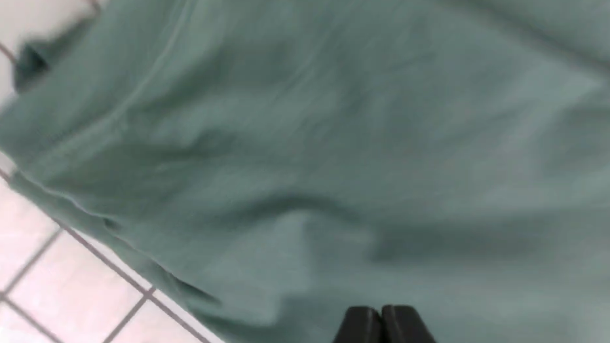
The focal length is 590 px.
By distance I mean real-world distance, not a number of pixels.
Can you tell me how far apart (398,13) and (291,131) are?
0.212 feet

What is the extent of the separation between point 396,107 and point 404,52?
2.2 cm

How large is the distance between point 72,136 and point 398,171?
0.468ft

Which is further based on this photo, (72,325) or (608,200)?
(72,325)

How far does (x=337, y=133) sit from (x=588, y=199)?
109mm

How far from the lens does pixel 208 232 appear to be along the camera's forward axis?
0.250m

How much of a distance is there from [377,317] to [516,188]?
0.502 feet

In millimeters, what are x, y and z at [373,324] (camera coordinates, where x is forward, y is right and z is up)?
(103, 12, -27)

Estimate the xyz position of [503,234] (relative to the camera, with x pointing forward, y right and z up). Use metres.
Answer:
(0.237, 0.081, -0.026)

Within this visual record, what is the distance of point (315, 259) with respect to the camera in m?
0.245

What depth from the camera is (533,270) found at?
235mm

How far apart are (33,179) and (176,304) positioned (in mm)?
82

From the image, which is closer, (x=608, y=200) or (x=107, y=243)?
(x=608, y=200)

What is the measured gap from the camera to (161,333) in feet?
0.889

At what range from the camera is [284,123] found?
0.812 feet

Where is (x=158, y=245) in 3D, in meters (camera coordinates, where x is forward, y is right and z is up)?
(0.256, -0.061, -0.031)

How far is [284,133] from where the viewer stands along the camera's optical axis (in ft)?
0.814

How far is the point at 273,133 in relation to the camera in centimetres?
24.8

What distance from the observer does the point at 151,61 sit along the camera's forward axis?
0.256 metres

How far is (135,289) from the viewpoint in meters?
0.272
